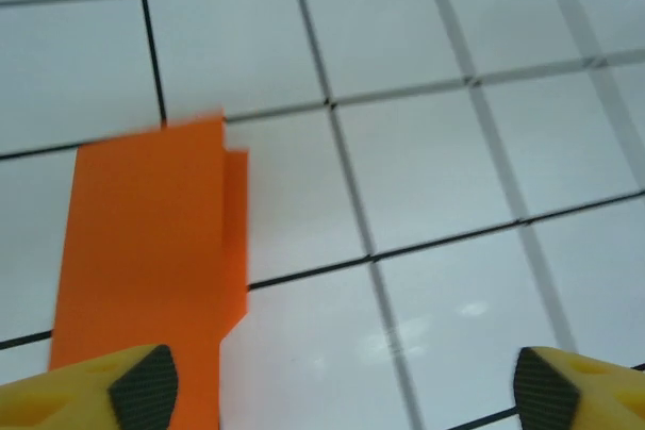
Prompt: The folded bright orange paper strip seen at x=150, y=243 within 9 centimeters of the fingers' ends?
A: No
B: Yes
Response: A

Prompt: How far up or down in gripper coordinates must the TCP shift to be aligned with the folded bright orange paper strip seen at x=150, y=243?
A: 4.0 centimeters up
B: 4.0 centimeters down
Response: B

